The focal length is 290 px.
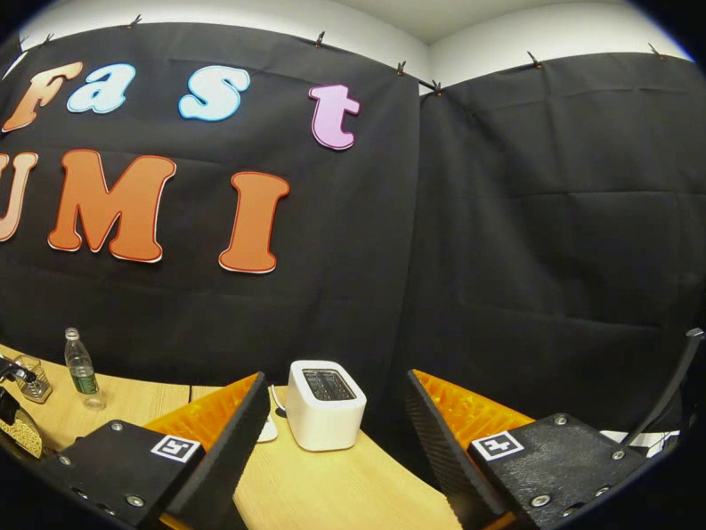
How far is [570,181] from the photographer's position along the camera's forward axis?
1.754 feet

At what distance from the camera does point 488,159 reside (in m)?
0.746

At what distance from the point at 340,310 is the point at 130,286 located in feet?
1.884

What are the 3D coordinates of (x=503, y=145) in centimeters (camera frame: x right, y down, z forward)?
(45.8, -39.5, 69.7)

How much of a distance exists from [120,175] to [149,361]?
0.523 meters

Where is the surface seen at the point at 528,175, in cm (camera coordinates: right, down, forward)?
(48.5, -26.9, 63.5)

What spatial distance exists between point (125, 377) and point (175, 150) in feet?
2.203

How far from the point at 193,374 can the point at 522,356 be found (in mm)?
847

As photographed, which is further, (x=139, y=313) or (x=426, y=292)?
(x=426, y=292)

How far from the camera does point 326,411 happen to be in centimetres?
40.3

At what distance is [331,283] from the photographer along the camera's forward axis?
793 mm

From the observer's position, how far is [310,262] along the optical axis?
0.753 m

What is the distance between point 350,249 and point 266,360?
1.395ft

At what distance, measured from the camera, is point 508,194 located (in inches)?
27.15

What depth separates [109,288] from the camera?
0.479 meters

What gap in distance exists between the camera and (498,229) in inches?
28.07

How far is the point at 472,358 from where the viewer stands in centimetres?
71.5

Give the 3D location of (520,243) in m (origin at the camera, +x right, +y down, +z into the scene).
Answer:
(0.443, -0.058, 0.658)

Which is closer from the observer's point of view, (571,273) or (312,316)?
(571,273)

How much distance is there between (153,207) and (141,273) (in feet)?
0.576
